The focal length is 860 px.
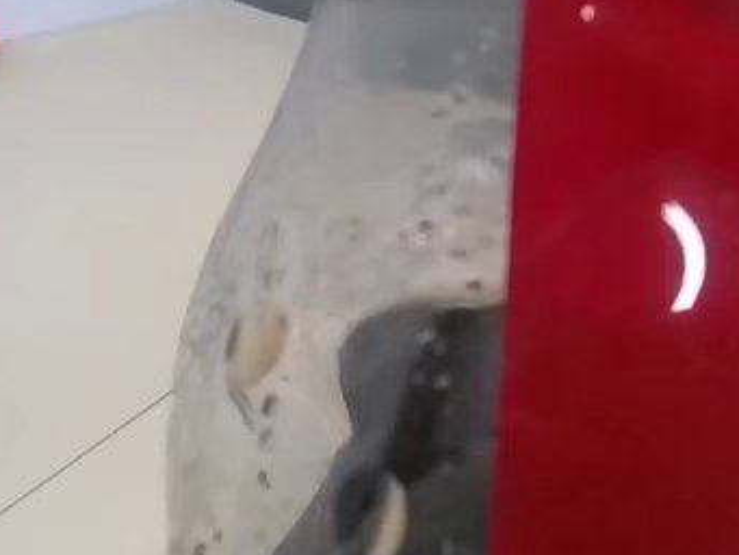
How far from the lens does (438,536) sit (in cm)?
8.6

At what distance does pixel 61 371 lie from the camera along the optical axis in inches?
13.75

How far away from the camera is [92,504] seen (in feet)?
0.949

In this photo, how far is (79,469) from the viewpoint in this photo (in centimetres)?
30.3
